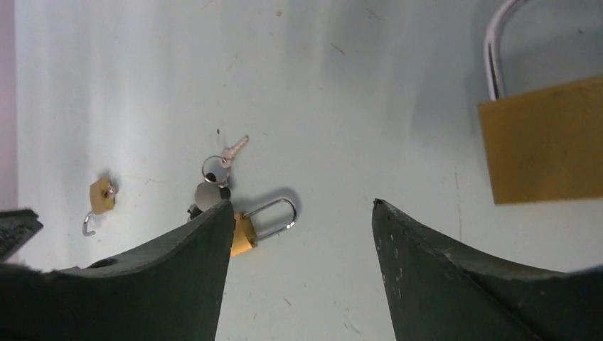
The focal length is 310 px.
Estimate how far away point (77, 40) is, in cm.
37.8
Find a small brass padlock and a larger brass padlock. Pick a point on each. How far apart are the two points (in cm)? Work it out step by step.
Small brass padlock: at (245, 239), depth ≈ 23.2 cm
Larger brass padlock: at (543, 123), depth ≈ 13.3 cm
Gap across the image ≈ 16.6 cm
Depth gap = 23.2 − 13.3 = 9.9 cm
Straight-line distance = √(gap across the image² + depth gap²) = √(16.6² + 9.9²) = 19.3 cm
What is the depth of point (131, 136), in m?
0.325
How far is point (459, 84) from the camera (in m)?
0.163
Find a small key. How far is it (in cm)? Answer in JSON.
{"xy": [229, 152], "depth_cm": 25.1}
